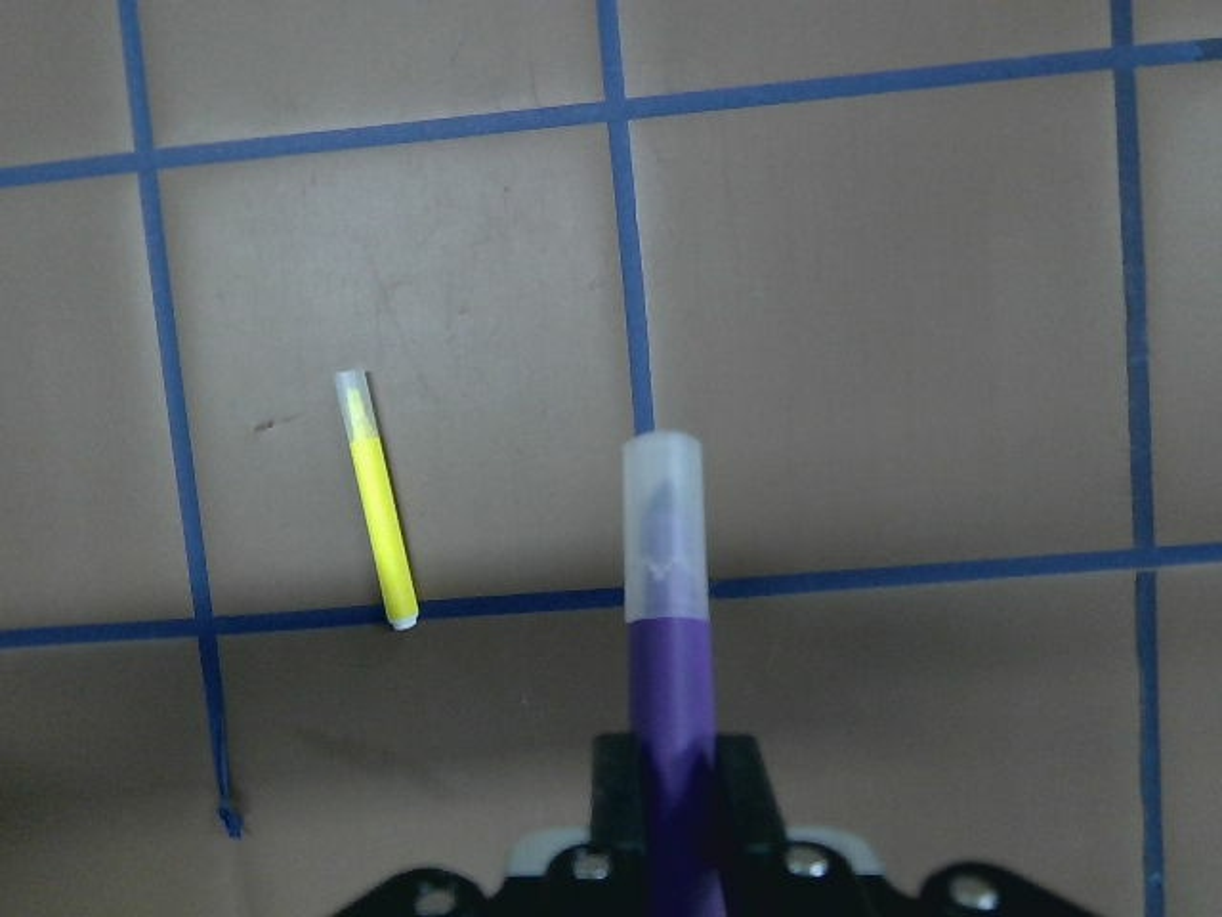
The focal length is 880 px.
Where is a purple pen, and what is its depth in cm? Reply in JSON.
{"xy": [663, 482], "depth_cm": 16.5}
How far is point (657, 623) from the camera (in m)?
0.15
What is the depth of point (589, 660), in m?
0.45
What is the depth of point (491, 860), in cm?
46.3
